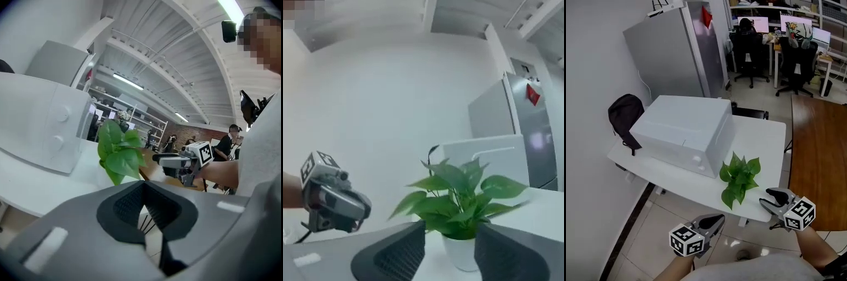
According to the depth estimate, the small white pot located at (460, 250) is 0.15 metres from the camera.
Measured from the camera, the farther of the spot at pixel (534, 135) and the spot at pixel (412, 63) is the spot at pixel (412, 63).
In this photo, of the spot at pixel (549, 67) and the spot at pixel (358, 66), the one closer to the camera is the spot at pixel (358, 66).
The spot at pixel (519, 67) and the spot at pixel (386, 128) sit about 1.78 metres from each other.
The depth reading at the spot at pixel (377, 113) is 1.28 metres.
